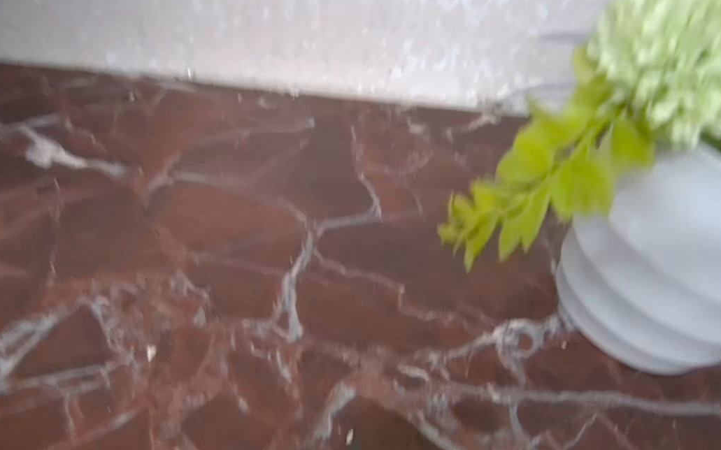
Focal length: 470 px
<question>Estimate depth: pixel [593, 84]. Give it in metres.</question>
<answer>0.187m</answer>
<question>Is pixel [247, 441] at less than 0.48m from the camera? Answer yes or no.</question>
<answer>yes</answer>
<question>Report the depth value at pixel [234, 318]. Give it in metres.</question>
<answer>0.237m</answer>
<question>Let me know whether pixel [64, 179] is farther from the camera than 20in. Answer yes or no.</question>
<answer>no</answer>
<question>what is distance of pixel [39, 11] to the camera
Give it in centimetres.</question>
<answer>38.3cm</answer>
